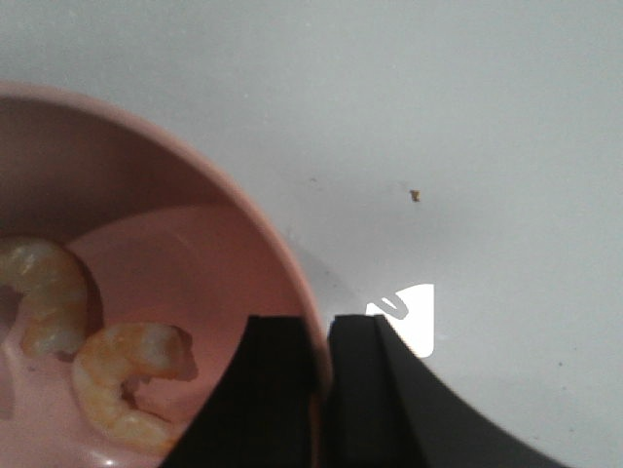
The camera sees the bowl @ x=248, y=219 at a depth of 14.5 centimeters.
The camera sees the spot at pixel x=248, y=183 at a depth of 14.6 centimeters.
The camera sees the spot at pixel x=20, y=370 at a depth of 14.6 centimeters.
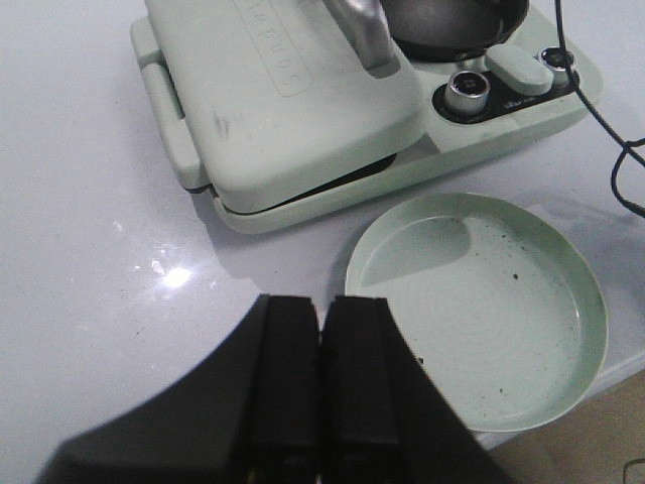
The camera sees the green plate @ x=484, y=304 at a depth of 37.5 centimeters.
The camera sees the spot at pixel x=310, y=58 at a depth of 36.2 centimeters.
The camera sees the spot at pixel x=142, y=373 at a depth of 35.0 centimeters.
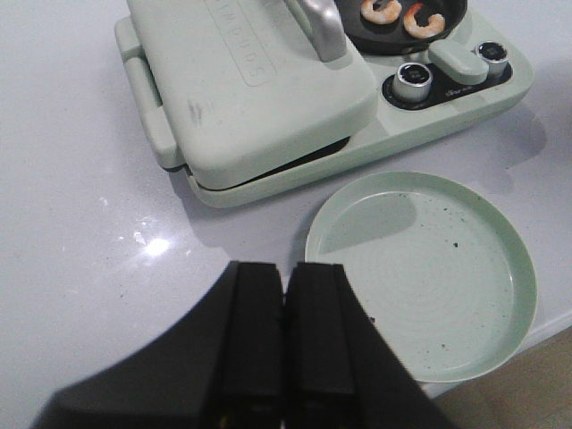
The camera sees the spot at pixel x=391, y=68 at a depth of 43.7 centimeters.
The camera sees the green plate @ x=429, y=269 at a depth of 37.7 centimeters.
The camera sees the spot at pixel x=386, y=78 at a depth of 42.9 centimeters.
